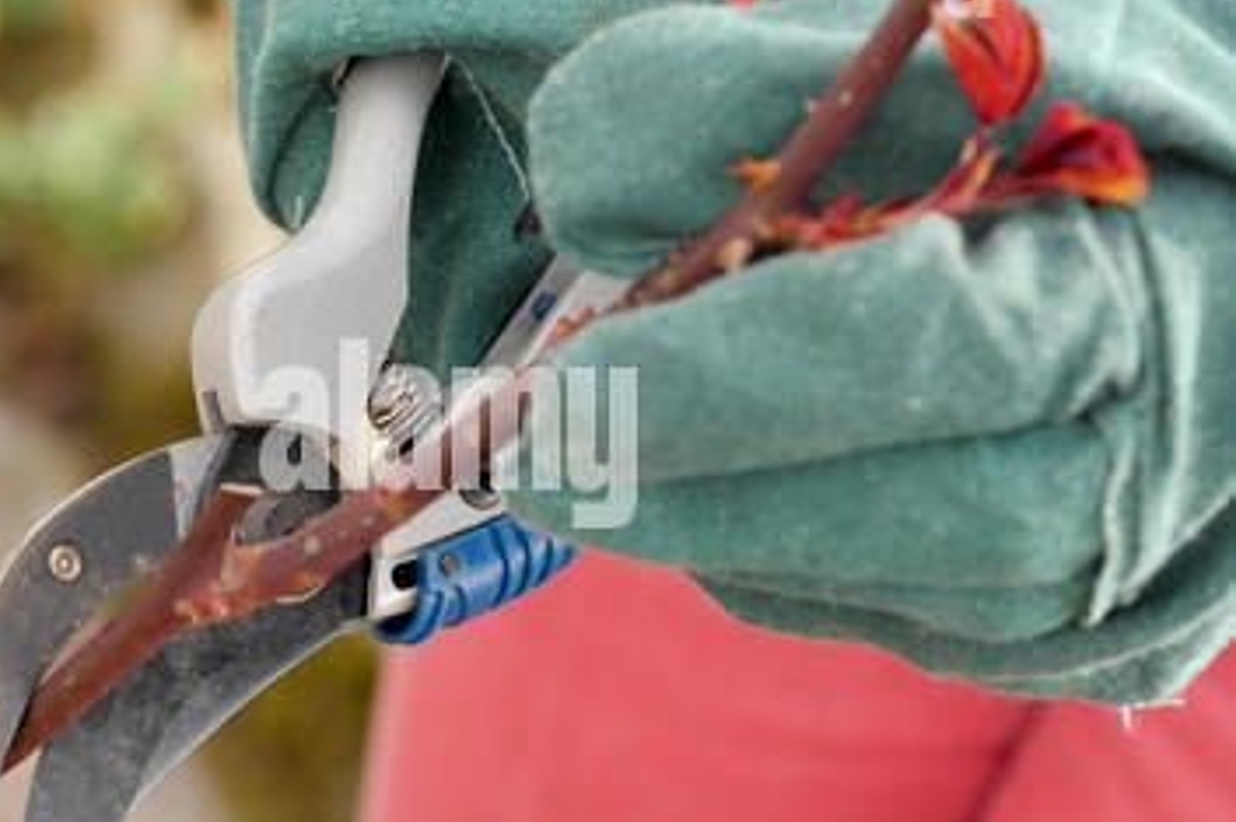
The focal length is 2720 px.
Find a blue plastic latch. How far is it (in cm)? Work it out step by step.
Location: (474, 578)
Opposite edges: (376, 631), (551, 536)
Apparent span = sqrt((551 - 376)^2 + (631 - 536)^2) = 199 px
Physical span ≈ 3.4 cm
Depth = focal length * physical span / apparent span = 2720 * 3.4 / 199 = 46.5 cm
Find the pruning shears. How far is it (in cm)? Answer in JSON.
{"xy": [243, 438], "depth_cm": 43.2}
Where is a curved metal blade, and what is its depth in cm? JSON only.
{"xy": [183, 690], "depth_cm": 44.5}
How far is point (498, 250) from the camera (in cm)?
49.4
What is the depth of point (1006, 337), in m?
0.366
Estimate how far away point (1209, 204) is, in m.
0.384
